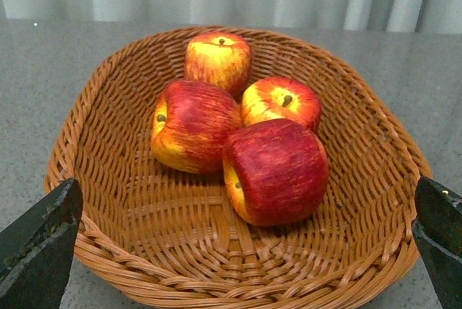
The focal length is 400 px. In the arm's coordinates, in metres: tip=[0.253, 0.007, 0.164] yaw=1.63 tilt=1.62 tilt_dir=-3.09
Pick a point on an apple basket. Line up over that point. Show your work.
Apple basket: pixel (118, 145)
Going straight down, the gripper lands: below the picture
Gap right in the picture ≈ -0.077 m
Gap up in the picture ≈ 0.195 m
Picture right, in the arm's axes = (cos(yaw), sin(yaw)) = (cos(1.63), sin(1.63)) = (-0.059, 0.998)
Picture up, in the arm's axes = (-sin(yaw), cos(yaw)) = (-0.998, -0.059)
Move = gap right × picture right + gap up × picture up = -0.077 × (-0.059, 0.998) + 0.195 × (-0.998, -0.059) = (-0.190, -0.088) m
Target = tip + move = (0.253, 0.007) + (-0.190, -0.088) = (0.063, -0.081) m
Length of the move = √((-0.190)² + (-0.088)²) = 0.209 m
Lined up to begin with (within 0.02 m)? 0.209 ≥ 0.02, so no
